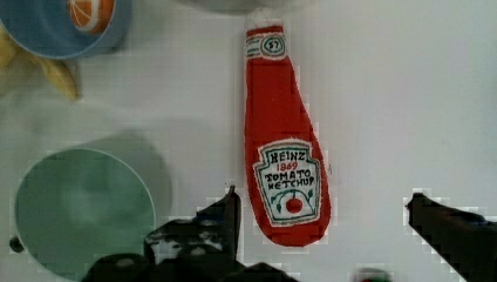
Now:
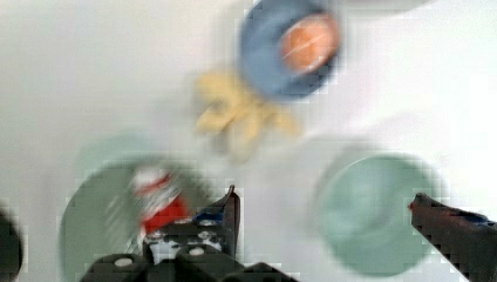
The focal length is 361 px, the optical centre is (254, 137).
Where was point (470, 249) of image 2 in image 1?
on the gripper
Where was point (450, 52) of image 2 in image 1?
out of view
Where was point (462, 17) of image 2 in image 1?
out of view
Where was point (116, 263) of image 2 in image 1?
on the gripper
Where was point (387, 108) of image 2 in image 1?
out of view
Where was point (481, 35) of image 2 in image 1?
out of view
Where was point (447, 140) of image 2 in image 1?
out of view
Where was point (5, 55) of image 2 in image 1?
out of view
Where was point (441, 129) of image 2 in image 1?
out of view
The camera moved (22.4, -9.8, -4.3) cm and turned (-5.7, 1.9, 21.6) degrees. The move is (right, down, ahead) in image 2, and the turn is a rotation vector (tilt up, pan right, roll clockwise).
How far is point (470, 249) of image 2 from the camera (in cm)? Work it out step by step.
Match in image 1: it moves with the camera, so can't triangulate
Depth ≈ 12.7 cm
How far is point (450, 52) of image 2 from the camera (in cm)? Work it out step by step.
Match in image 1: out of view, so can't triangulate
Depth ≈ 41.7 cm
